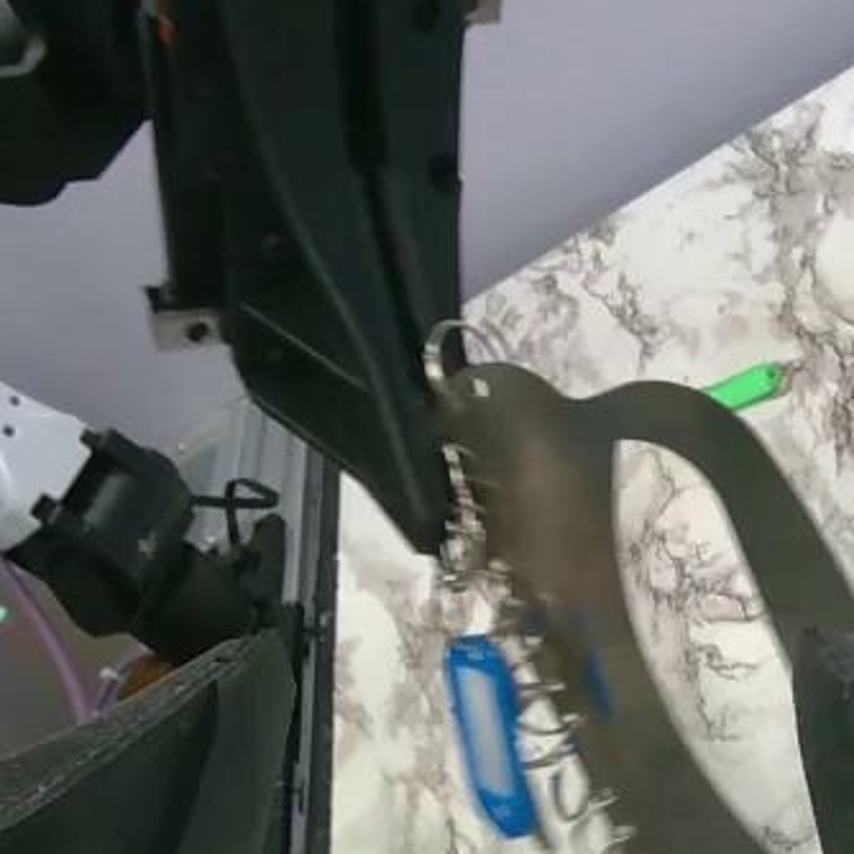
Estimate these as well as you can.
Sideways adjustment for the blue-tagged key seen at 479,673 in millimetres?
left by 14 millimeters
What's the distance to the blue-tagged key seen at 479,673 from the camera position in millimetres?
around 214 millimeters
